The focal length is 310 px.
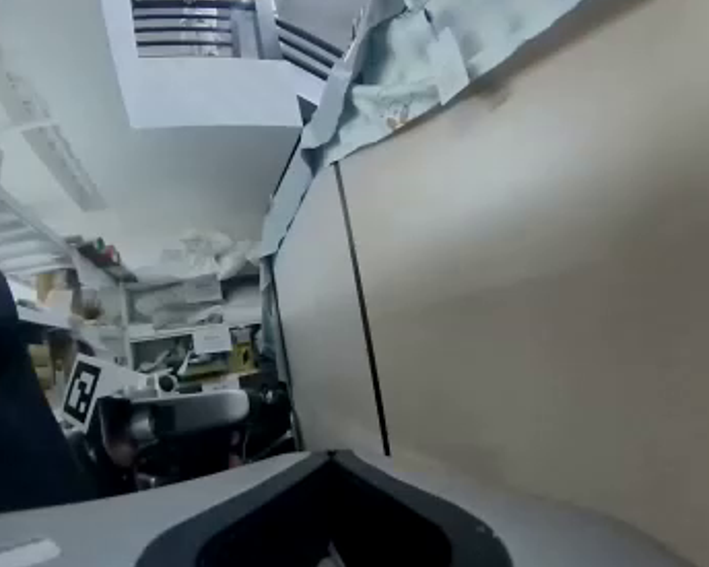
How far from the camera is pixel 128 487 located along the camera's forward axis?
0.191 meters

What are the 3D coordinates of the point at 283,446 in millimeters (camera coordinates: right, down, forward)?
(-350, 817, 1413)

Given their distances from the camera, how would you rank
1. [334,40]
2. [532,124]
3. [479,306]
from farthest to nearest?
[334,40], [479,306], [532,124]

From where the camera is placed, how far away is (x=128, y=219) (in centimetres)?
224.0

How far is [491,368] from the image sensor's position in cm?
40.3

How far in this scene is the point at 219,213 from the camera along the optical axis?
256.2 centimetres

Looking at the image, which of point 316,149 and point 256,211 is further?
point 256,211

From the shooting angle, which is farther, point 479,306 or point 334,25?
point 334,25

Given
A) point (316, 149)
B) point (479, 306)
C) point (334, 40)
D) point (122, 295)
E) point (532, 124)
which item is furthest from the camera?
point (334, 40)

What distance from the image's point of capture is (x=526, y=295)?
1.141 feet

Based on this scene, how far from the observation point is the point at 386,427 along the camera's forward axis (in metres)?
0.683

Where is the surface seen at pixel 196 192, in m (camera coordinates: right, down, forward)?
(-1.213, -0.720, 2.206)

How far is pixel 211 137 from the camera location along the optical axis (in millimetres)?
1751

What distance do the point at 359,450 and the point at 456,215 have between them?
698 mm

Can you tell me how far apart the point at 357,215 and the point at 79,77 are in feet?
5.188

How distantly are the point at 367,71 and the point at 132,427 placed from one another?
663 mm

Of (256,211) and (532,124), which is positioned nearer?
(532,124)

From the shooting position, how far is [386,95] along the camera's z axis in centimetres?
49.8

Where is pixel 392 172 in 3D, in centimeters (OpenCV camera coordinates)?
(7.2, -20.8, 56.8)

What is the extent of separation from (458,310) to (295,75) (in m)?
2.484

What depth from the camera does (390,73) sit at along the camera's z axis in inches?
19.41

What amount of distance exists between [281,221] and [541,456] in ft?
3.843

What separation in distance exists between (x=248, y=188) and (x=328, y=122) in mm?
1871
